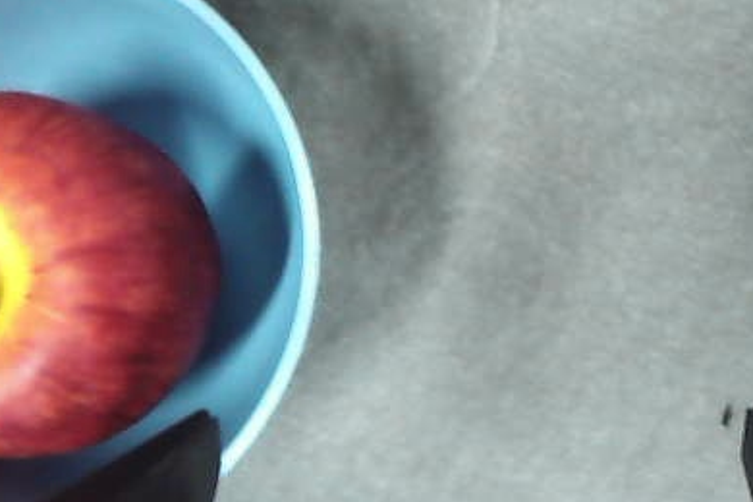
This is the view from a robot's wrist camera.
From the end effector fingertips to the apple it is 88 millimeters.
